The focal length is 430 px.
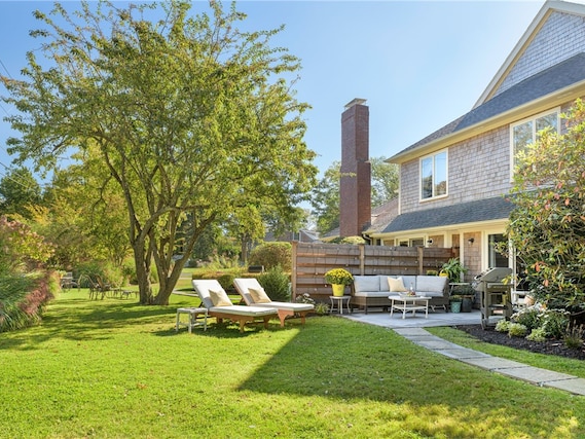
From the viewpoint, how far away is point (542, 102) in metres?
10.6

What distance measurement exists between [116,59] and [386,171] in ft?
115

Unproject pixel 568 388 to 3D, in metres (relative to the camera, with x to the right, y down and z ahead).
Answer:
(2.98, 1.82, 4.70)

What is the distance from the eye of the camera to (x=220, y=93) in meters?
11.1

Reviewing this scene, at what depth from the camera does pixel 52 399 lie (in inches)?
166

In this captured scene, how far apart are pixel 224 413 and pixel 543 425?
274cm

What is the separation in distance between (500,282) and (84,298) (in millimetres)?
14154

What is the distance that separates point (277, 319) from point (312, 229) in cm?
4310

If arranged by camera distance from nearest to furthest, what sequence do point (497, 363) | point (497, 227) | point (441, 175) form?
point (497, 363) < point (497, 227) < point (441, 175)

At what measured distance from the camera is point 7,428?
356 centimetres

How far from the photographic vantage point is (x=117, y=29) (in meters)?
11.5

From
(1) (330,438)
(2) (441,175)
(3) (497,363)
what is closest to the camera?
(1) (330,438)

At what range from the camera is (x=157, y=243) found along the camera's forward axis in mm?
16317

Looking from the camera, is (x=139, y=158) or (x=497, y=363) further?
(x=139, y=158)

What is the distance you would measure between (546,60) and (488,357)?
36.2ft

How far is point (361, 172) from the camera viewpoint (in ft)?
64.1

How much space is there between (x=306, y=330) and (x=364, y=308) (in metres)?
3.51

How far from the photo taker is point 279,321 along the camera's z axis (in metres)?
9.94

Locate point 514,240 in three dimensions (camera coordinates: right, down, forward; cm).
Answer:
(380, 35, 743)

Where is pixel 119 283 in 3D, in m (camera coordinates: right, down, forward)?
(-7.96, 2.94, 19.87)

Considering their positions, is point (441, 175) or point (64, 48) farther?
point (441, 175)

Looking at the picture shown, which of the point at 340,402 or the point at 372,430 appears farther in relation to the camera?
the point at 340,402

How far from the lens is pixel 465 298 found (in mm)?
11868
